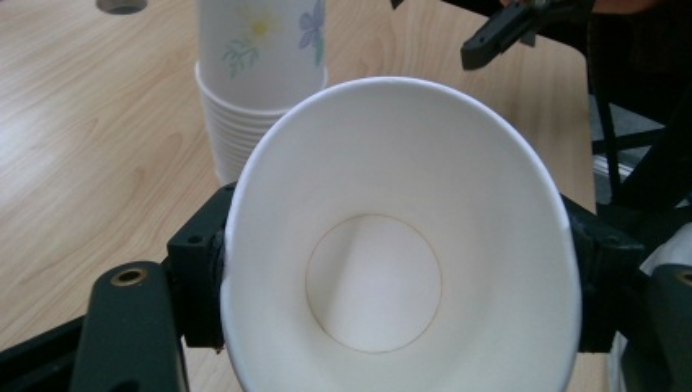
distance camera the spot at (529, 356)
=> 7.5 centimetres
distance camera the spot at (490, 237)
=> 9.2 centimetres
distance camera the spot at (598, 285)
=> 7.2 centimetres
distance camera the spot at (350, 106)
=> 8.7 centimetres
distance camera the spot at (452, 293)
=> 10.8 centimetres
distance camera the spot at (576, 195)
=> 31.8 centimetres
